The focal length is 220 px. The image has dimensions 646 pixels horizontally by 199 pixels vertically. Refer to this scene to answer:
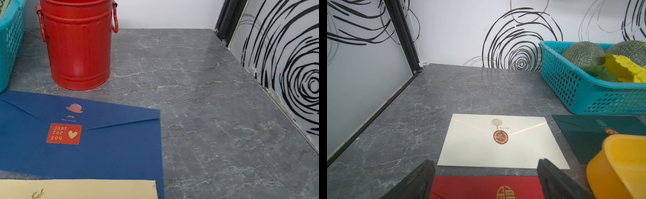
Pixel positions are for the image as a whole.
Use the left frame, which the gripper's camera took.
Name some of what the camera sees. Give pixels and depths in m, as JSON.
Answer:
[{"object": "red bucket", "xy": [77, 45], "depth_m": 0.249}]

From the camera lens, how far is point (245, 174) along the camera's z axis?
255 mm

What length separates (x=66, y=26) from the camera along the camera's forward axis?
0.231 meters

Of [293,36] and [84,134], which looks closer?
[84,134]

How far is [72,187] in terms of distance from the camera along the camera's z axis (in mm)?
197

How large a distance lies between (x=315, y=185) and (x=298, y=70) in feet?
0.612

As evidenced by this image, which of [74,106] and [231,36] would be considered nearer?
[74,106]

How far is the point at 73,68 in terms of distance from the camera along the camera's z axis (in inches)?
10.55

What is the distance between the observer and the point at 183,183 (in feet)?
0.756

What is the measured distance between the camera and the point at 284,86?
1.377 feet

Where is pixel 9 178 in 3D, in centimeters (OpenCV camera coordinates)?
(-14.4, 7.2, 18.6)

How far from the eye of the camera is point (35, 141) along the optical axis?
0.219 m

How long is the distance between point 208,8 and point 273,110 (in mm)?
260

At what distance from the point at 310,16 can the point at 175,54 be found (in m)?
0.193

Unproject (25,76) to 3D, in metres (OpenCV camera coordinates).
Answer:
(-0.199, -0.031, 0.288)

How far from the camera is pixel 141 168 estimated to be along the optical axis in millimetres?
229

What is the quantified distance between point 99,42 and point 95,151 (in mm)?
126

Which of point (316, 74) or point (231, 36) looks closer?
point (316, 74)
